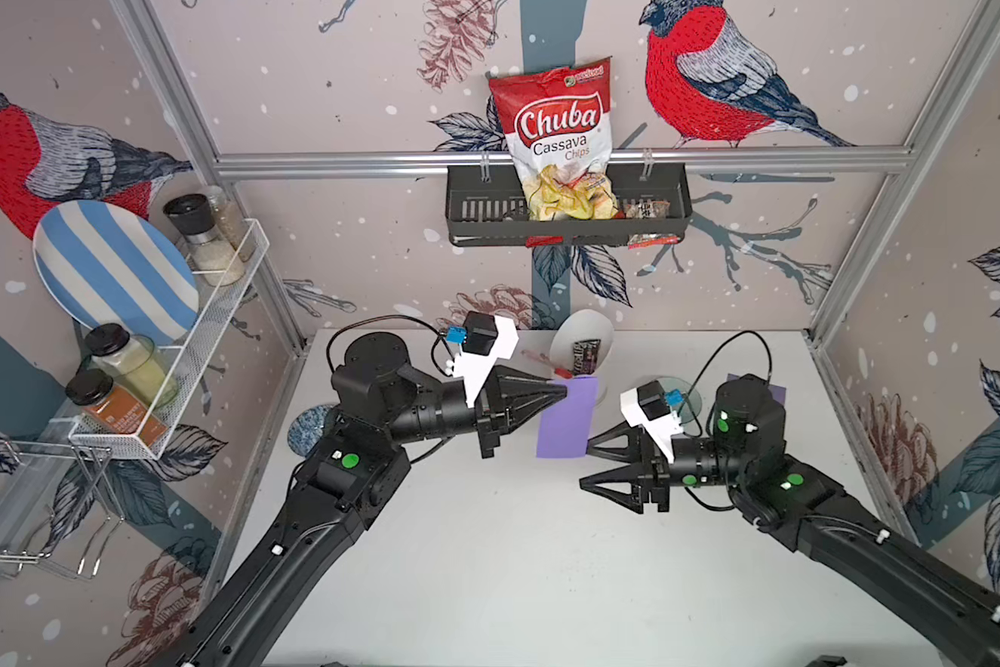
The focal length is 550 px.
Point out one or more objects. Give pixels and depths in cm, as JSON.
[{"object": "red Chuba chips bag", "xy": [558, 123], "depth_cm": 81.5}, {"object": "black hanging wire basket", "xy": [485, 204], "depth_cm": 96.1}, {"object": "blue white striped plate", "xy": [131, 277], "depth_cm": 74.3}, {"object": "orange sauce jar", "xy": [121, 410], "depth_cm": 63.0}, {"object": "small seed spice jar", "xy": [228, 216], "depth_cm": 86.1}, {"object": "black lid spice grinder", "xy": [191, 216], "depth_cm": 79.6}]
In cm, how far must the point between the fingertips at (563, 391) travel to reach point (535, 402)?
3.3
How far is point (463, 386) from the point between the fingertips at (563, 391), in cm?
10.9
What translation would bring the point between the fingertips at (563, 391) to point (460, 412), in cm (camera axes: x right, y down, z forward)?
-10.7, 2.0, -4.1
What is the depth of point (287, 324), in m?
1.22
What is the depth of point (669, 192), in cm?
95.3
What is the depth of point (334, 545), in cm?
48.2
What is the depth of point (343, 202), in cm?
104.7
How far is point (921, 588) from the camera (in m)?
0.47
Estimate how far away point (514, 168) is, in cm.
88.9
